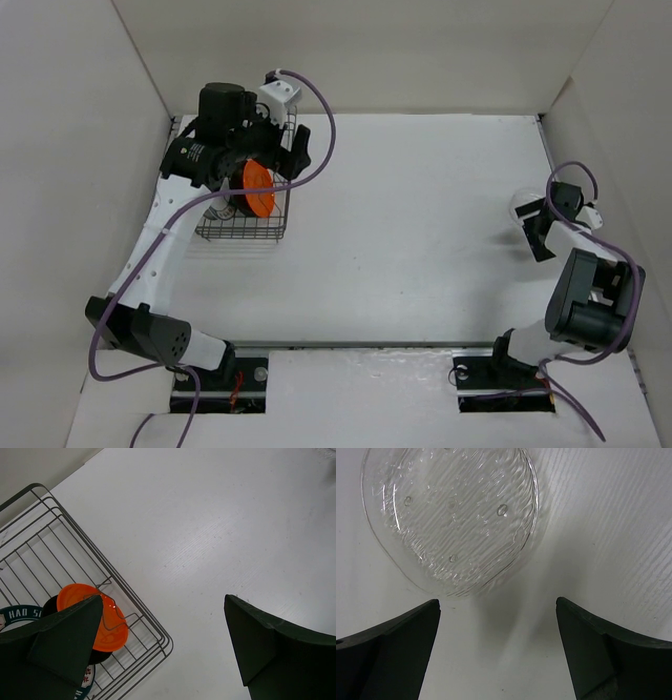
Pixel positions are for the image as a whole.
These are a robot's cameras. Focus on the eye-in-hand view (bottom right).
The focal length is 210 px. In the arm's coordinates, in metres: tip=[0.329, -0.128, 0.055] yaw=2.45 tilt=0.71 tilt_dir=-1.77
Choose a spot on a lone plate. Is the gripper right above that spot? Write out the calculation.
Lone plate: at (452, 521)
Where the gripper would land: (512, 589)
Gap right in the image ≈ -0.052 m
Gap up in the image ≈ 0.056 m
Image right, in the arm's axes = (cos(yaw), sin(yaw)) = (cos(2.45), sin(2.45)) = (-0.770, 0.638)
Image up, in the arm's axes = (-sin(yaw), cos(yaw)) = (-0.638, -0.770)
Move = gap right × image right + gap up × image up = -0.052 × (-0.770, 0.638) + 0.056 × (-0.638, -0.770) = (0.004, -0.076) m
Goal = tip + move = (0.329, -0.128) + (0.004, -0.076) = (0.333, -0.204) m
Length of the move = √(0.004² + (-0.076)²) = 0.076 m
Lined up (within 0.02 m)? 0.076 ≥ 0.02, so no
